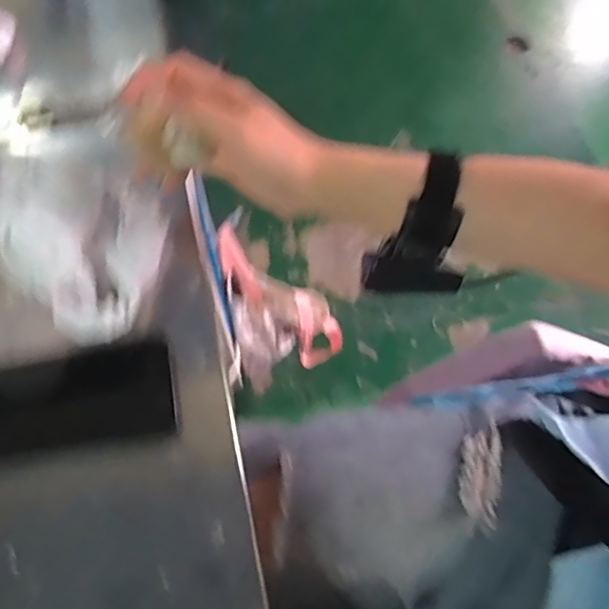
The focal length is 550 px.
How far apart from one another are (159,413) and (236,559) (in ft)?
0.334

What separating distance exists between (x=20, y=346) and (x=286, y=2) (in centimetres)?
165.5

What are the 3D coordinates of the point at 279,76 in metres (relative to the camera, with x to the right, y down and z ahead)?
(-0.085, -0.760, 1.832)

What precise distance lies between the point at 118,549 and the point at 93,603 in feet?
0.098

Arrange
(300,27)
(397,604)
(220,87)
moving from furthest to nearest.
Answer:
(300,27) → (397,604) → (220,87)

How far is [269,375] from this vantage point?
3.739 ft

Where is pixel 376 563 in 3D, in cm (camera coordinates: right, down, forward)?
(5.1, 18.4, 39.1)

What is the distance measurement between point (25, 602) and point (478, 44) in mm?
1882

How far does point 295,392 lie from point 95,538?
0.796m

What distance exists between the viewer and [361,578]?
392 millimetres

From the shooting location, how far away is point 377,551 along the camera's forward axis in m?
0.390

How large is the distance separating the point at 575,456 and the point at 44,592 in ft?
1.183

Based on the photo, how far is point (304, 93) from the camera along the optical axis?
72.88 inches

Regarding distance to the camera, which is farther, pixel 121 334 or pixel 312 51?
pixel 312 51

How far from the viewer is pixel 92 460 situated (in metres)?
0.328

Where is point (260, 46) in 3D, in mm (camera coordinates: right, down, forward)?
(-146, -833, 1779)

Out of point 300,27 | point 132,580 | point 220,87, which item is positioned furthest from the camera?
point 300,27

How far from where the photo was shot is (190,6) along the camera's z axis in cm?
167.8

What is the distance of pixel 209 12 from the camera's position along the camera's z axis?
5.634ft

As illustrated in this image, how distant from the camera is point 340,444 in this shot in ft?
1.406

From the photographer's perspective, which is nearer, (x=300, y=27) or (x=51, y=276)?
(x=51, y=276)

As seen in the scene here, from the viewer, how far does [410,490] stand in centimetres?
39.7

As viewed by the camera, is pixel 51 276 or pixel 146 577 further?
pixel 51 276
